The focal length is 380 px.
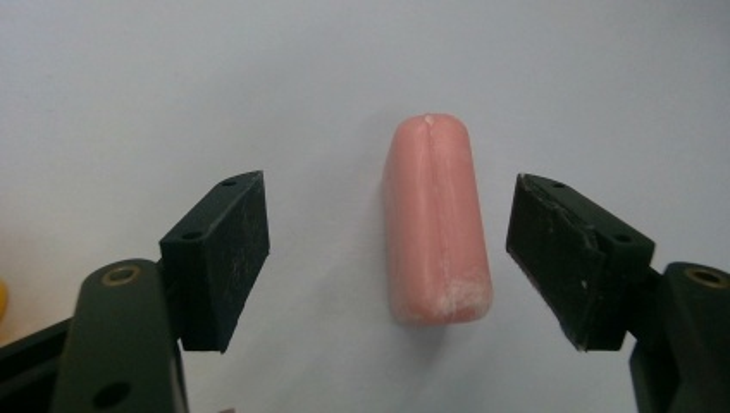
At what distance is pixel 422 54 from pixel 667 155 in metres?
0.15

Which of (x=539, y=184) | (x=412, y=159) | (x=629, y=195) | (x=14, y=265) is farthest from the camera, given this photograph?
(x=629, y=195)

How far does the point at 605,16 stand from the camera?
0.24 meters

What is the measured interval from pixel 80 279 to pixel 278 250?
3.48 inches

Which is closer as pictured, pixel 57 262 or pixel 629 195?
pixel 57 262

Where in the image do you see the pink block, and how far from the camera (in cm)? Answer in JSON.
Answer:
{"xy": [436, 233], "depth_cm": 12.7}

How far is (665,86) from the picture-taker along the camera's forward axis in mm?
221

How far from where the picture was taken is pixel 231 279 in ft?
0.28

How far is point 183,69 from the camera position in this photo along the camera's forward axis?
20.7 cm

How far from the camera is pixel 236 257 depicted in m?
0.09

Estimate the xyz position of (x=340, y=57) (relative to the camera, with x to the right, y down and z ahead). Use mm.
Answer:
(-15, -87, 216)

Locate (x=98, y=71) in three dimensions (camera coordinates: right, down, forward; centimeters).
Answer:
(-14.6, -7.5, 20.4)

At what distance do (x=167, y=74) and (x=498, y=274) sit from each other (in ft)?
0.67

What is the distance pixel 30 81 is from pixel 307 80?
0.15 m

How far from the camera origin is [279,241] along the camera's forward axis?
6.99 inches

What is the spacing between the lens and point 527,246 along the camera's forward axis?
0.324 feet

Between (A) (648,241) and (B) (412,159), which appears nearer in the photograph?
(A) (648,241)

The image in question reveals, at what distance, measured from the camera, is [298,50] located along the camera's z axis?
21.6 cm
